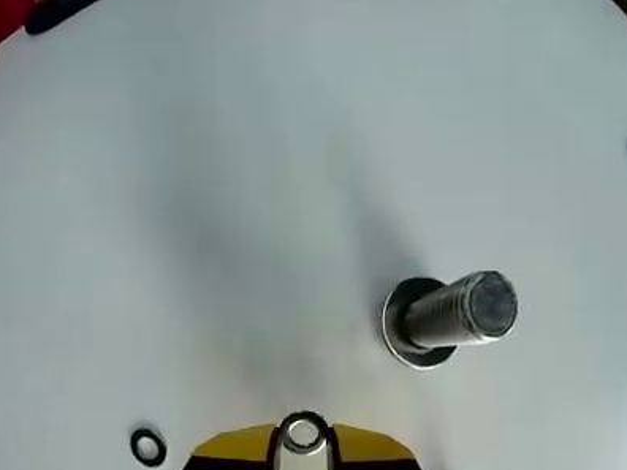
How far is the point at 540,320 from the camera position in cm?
14.5

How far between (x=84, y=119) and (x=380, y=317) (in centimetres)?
21.9

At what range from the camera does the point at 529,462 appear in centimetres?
12.0

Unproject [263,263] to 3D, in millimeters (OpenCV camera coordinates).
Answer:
(-22, 13, 150)

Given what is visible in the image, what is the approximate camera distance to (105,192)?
0.160m

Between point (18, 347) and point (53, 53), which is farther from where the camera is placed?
point (53, 53)

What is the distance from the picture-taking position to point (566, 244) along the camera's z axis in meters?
0.161

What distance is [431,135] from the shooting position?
0.585 ft

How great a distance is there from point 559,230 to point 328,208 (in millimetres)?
142

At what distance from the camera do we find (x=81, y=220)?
15.5cm

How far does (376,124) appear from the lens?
17.8 centimetres

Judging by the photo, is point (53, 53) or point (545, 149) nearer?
point (545, 149)

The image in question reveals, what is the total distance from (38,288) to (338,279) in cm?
16.5

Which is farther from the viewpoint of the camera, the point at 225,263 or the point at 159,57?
the point at 159,57

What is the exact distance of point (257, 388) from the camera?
131 mm

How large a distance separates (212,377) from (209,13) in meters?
0.258

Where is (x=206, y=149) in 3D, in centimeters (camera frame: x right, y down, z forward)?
(-5.6, -4.7, 16.9)

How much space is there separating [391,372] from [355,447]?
0.055 metres

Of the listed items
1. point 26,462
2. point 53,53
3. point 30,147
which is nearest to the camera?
point 26,462

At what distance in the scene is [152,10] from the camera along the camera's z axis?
224mm

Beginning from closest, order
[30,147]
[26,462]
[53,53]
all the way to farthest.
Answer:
[26,462], [30,147], [53,53]

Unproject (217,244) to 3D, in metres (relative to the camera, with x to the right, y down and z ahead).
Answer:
(-0.044, 0.004, 0.152)

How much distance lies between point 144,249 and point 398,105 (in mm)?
160
